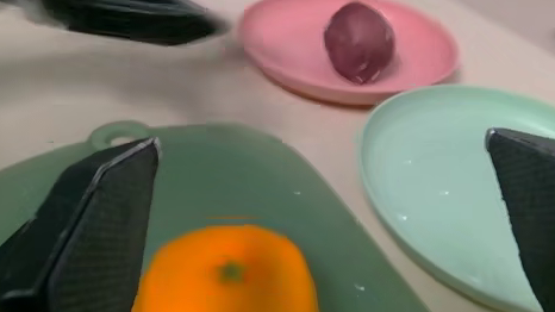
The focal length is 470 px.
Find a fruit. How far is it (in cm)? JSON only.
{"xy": [360, 43], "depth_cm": 37.2}
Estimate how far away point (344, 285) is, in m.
0.234
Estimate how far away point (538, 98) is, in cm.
39.8
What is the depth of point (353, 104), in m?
0.368
